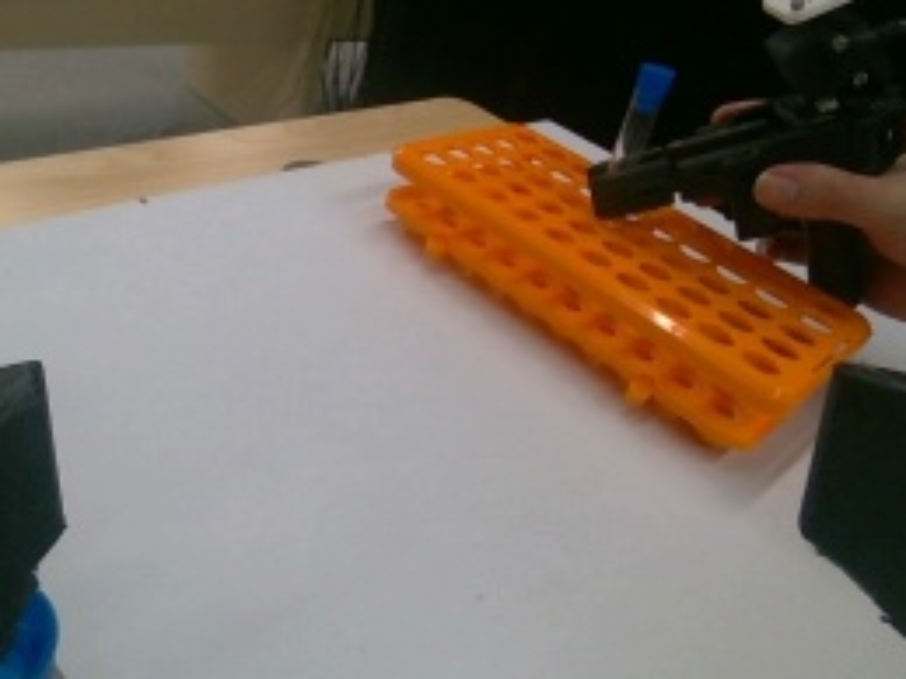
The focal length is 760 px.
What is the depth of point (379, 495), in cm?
29.3
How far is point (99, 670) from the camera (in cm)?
21.9
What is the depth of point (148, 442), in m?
0.289
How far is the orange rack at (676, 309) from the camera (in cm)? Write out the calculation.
Actual size: about 23.6 cm
Edges: (397, 157), (810, 395)
Size in pixels = sqrt((810 - 397)^2 + (395 - 157)^2) = 477 px
Depth = focal length * actual size / size in pixels = 760 * 23.6 / 477 = 37.6 cm
